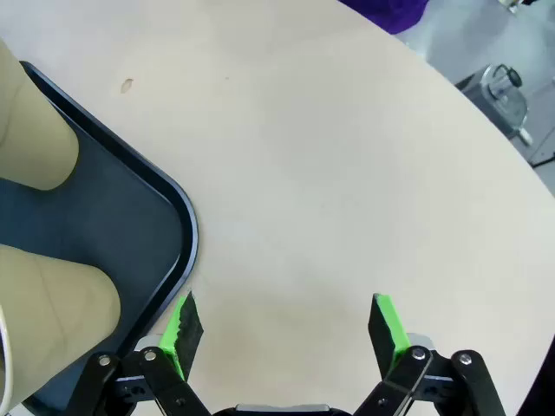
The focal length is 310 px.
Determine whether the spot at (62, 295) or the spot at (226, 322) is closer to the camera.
spot at (62, 295)
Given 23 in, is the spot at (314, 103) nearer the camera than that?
yes
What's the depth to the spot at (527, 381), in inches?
10.6
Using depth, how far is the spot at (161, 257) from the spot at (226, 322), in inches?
2.9
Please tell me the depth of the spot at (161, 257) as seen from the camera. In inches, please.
9.2
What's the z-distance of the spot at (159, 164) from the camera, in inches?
9.9
